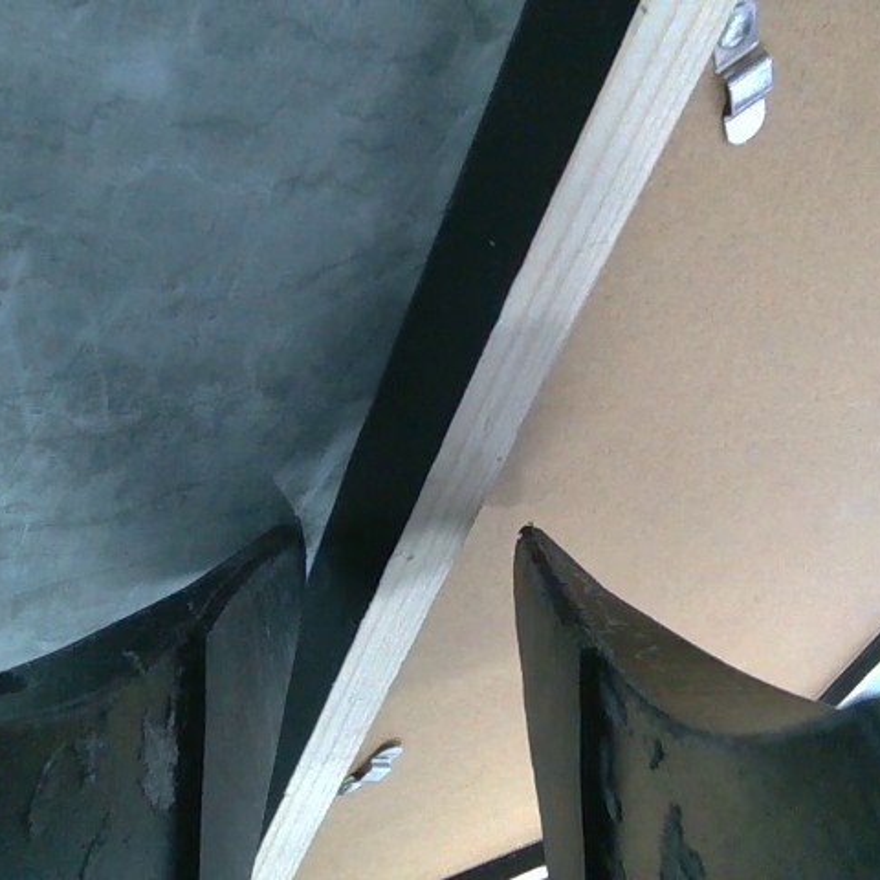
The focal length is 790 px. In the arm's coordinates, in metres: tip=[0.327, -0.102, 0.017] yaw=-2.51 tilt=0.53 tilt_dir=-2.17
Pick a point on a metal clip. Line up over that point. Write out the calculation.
Metal clip: pixel (741, 55)
Where the gripper would land: (401, 537)
Error right in the image ≈ 0.057 m
Error up in the image ≈ 0.078 m
Image right, in the arm's axes = (cos(yaw), sin(yaw)) = (cos(-2.51), sin(-2.51)) = (-0.807, -0.590)
Image up, in the arm's axes = (-sin(yaw), cos(yaw)) = (0.590, -0.807)
Move = error right · image right + error up · image up = 0.057 · (-0.807, -0.590) + 0.078 · (0.590, -0.807) = (0.000, -0.097) m
Target = tip + move = (0.327, -0.102) + (0.000, -0.097) = (0.327, -0.199) m
Length of the move = √(0.000² + (-0.097)²) = 0.097 m
Lined up to begin with (within 0.02 m)? 0.097 ≥ 0.02, so no
